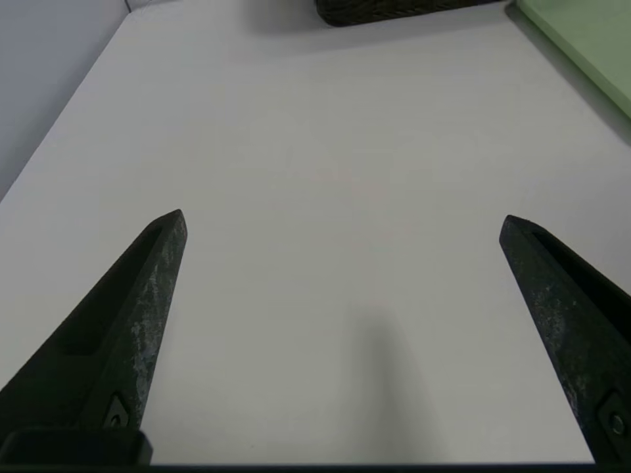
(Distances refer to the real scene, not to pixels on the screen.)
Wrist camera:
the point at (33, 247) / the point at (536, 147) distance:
31.3 cm.
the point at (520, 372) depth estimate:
16.8 cm.
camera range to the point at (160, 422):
17.2 cm.
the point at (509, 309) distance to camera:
18.8 cm.
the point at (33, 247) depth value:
25.4 cm.
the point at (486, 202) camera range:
23.3 cm.
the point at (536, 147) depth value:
26.0 cm.
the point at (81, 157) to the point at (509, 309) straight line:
30.7 cm.
